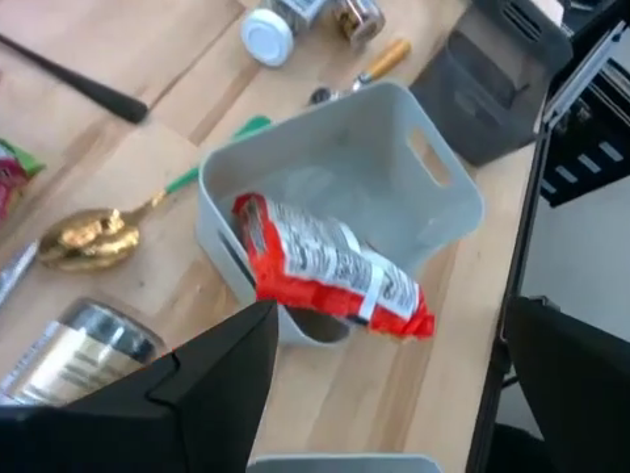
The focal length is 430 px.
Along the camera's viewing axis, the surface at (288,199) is 354 mm out.
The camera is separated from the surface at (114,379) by 223 mm.
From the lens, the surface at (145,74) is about 344 mm away.
